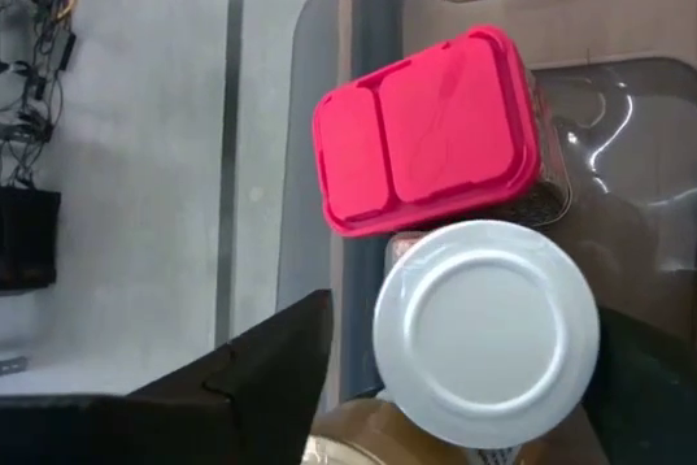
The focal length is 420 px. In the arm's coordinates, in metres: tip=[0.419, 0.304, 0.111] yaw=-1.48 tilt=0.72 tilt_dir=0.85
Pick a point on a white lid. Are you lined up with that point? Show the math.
White lid: pixel (488, 334)
Where the gripper would land if lowered vertically: (446, 308)
Offset right in the image ≈ 0.020 m
Offset up in the image ≈ -0.005 m
Image right, in the arm's axes = (cos(yaw), sin(yaw)) = (cos(-1.48), sin(-1.48)) = (0.091, -0.996)
Image up, in the arm's axes = (-sin(yaw), cos(yaw)) = (0.996, 0.091)
Move = offset right × image right + offset up × image up = 0.020 × (0.091, -0.996) + (-0.005) × (0.996, 0.091) = (-0.003, -0.020) m
Goal = tip + move = (0.419, 0.304) + (-0.003, -0.020) = (0.416, 0.284) m
Distance to move = √((-0.003)² + (-0.020)²) = 0.02022 m
Lined up (within 0.02 m)? 0.02022 ≥ 0.02, so no
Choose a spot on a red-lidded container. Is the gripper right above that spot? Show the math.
Red-lidded container: pixel (423, 127)
Where the gripper would land if lowered vertically: (446, 308)
Offset right in the image ≈ -0.002 m
Offset up in the image ≈ 0.047 m
Image right, in the arm's axes = (cos(yaw), sin(yaw)) = (cos(-1.48), sin(-1.48)) = (0.091, -0.996)
Image up, in the arm's axes = (-sin(yaw), cos(yaw)) = (0.996, 0.091)
Move = offset right × image right + offset up × image up = -0.002 × (0.091, -0.996) + 0.047 × (0.996, 0.091) = (0.047, 0.006) m
Goal = tip + move = (0.419, 0.304) + (0.047, 0.006) = (0.466, 0.310) m
Distance to move = √(0.047² + 0.006²) = 0.047 m
Lined up (within 0.02 m)? 0.047 ≥ 0.02, so no
